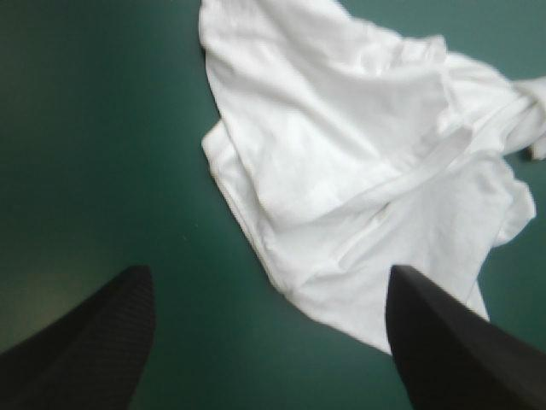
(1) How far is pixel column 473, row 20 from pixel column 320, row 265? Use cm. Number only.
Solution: 26.2
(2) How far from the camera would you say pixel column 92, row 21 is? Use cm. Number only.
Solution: 35.4
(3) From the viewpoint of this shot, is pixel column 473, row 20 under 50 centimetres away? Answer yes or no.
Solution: yes
